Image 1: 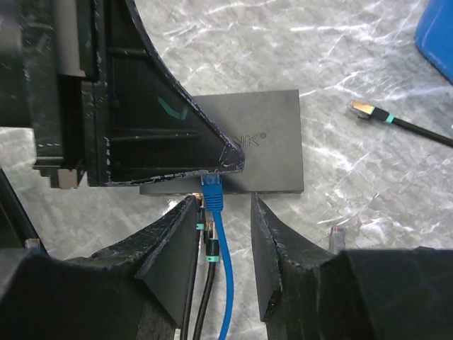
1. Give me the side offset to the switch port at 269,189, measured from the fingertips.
3.9 cm right
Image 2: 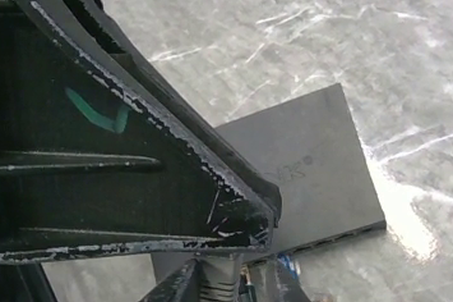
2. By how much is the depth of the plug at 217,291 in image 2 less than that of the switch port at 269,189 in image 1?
10.7 cm
